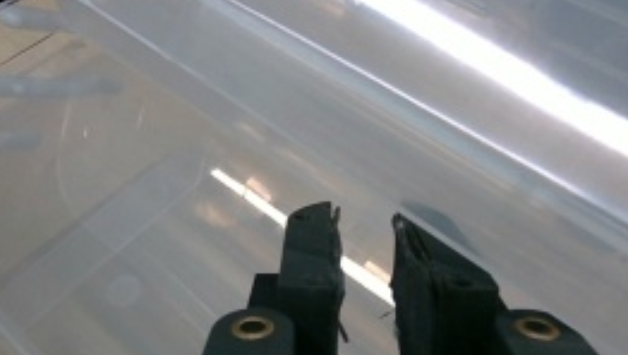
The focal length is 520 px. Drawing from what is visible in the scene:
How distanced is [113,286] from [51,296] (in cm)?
3.8

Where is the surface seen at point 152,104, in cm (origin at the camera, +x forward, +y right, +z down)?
(43.4, -13.3, -6.0)

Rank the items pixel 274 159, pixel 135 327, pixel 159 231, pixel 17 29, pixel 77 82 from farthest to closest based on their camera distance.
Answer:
pixel 17 29
pixel 77 82
pixel 274 159
pixel 159 231
pixel 135 327

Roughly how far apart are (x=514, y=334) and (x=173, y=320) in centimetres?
27.9

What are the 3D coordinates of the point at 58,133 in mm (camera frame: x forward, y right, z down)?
(412, -200, -34)

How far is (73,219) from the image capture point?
36.1 cm

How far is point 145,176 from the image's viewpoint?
38.7cm

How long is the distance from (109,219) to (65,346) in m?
0.092

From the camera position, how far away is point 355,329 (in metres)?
0.316

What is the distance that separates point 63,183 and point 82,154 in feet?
0.095

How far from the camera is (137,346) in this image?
30.5cm

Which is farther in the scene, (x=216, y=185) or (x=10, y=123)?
(x=10, y=123)

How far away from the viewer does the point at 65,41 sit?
483mm

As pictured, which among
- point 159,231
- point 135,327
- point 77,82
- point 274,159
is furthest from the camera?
point 77,82

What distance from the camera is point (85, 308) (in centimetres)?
32.0

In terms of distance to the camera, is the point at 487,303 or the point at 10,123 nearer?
the point at 487,303

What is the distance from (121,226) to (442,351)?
1.049 feet

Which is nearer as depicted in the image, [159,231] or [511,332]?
[511,332]

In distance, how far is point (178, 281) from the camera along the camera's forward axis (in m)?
0.333

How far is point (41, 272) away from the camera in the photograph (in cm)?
33.5

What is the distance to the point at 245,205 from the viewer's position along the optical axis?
37.3 cm

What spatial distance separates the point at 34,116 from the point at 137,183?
0.117 metres

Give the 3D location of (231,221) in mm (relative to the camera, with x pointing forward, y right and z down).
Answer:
(363, -57, 31)
